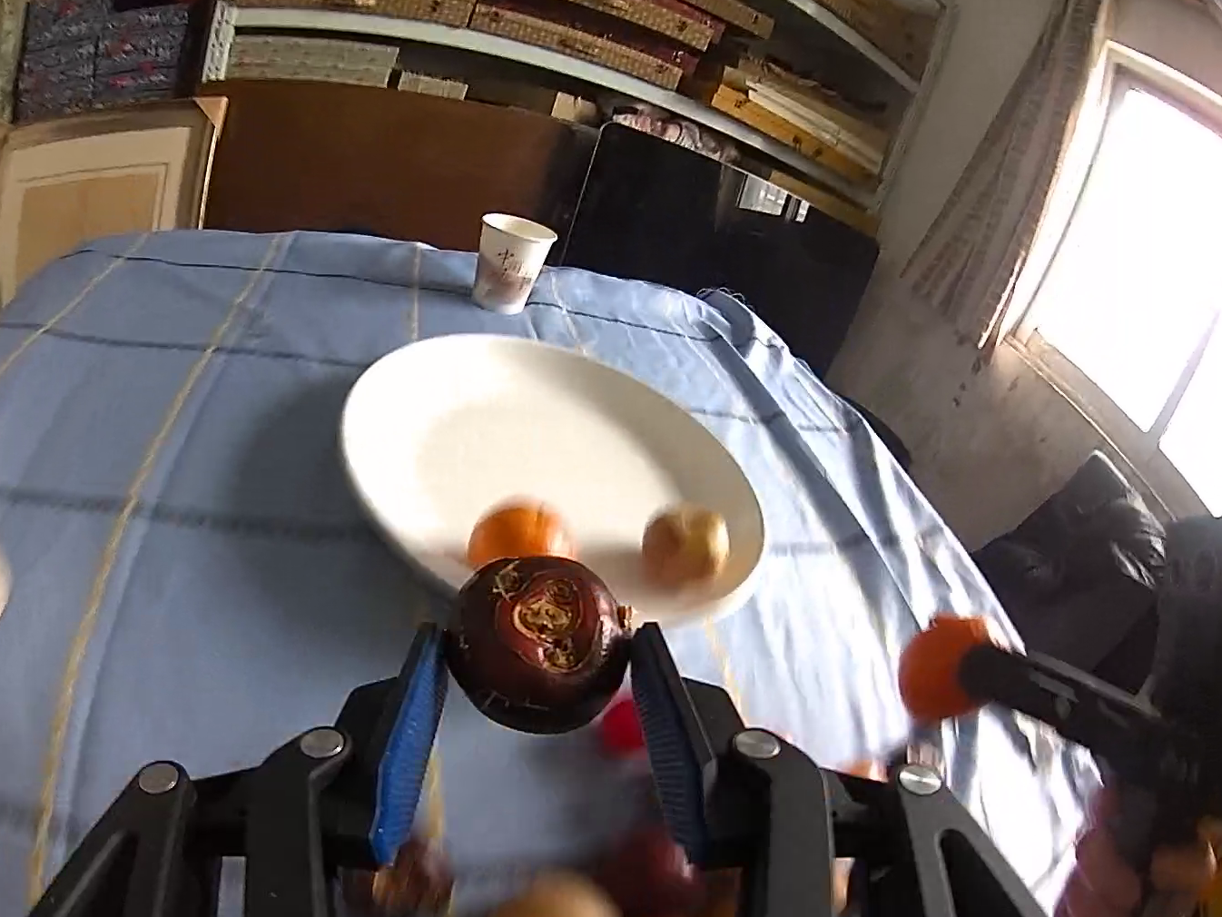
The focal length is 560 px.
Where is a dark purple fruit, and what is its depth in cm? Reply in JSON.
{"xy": [542, 657], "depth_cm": 11.3}
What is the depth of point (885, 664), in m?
0.316
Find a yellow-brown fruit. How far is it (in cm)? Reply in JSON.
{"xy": [684, 544], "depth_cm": 27.6}
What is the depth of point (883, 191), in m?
1.356
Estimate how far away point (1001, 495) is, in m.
1.128
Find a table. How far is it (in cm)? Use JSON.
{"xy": [165, 467], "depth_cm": 26.1}
